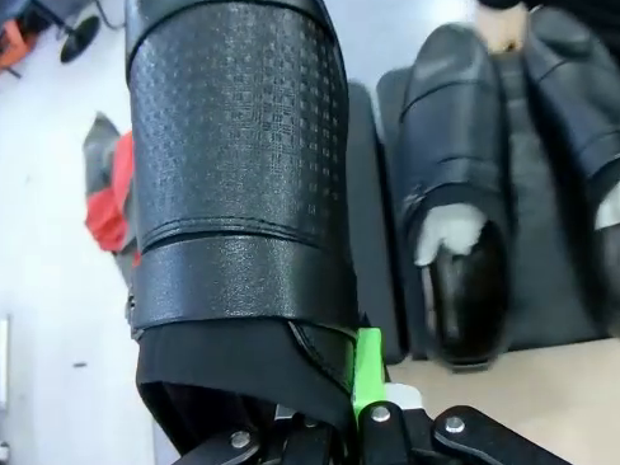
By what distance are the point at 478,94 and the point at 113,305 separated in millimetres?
1783

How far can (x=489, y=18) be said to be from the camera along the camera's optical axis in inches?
22.11

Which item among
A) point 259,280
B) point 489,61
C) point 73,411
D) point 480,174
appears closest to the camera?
point 259,280

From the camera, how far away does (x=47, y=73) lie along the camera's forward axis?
2.542 m

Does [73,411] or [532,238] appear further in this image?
[73,411]

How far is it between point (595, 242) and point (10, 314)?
255.5 centimetres

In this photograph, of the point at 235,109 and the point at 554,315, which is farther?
the point at 554,315

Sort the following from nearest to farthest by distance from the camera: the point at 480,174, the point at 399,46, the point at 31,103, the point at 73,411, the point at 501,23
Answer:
the point at 480,174, the point at 501,23, the point at 399,46, the point at 73,411, the point at 31,103

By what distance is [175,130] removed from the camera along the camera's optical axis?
110mm

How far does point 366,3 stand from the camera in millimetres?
1730

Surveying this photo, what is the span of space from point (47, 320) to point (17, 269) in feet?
1.399

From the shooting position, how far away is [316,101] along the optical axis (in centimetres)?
11.8

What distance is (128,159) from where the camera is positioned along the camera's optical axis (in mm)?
781

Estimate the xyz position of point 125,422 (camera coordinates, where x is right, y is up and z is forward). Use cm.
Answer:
(-73.8, -73.9, 161.7)

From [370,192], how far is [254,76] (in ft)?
0.922

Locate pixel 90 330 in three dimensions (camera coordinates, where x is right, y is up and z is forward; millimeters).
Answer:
(-942, -415, 1797)

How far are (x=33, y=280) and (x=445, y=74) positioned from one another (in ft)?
7.541

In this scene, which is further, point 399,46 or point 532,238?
point 399,46

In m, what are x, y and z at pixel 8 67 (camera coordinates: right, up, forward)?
(-2.230, 1.184, 2.727)

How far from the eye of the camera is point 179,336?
0.101 meters

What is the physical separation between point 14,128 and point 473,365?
3.116 m

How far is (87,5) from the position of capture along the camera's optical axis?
2.475 m

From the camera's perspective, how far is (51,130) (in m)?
2.320
